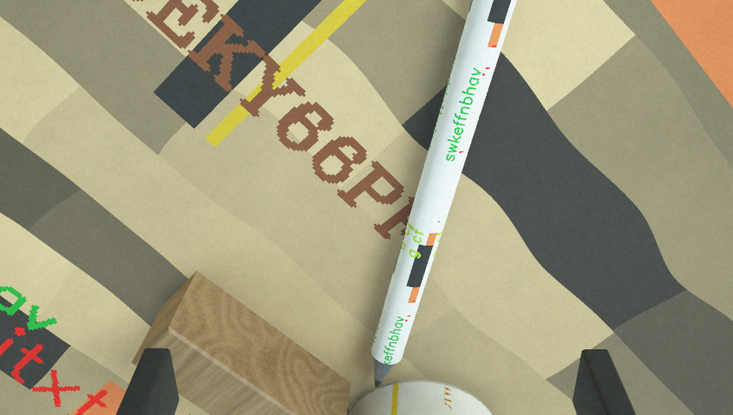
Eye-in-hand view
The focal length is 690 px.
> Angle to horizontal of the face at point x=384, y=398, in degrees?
90 deg
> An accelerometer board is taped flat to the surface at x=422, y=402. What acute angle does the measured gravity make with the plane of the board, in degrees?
0 deg
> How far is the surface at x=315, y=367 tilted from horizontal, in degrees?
90 deg
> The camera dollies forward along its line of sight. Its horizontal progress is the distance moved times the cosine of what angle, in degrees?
60 deg
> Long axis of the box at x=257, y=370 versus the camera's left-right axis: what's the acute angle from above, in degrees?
42 deg
